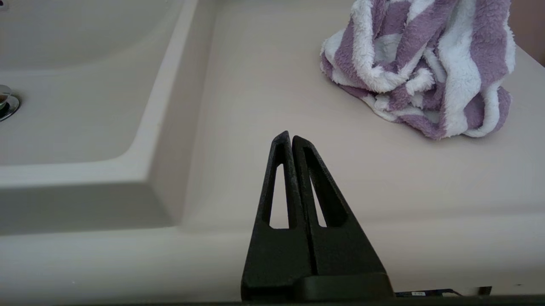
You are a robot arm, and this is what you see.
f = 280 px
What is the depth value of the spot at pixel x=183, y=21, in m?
0.262 m, roughly.
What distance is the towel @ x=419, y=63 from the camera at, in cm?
Close to 22.0 cm.
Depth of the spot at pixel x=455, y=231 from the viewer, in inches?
The depth is 6.9 in.
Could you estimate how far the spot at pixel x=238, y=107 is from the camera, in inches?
About 10.6 in from the camera.
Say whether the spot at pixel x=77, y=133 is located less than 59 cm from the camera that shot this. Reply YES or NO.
YES.
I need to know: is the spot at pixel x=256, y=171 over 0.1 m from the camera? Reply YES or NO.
YES.
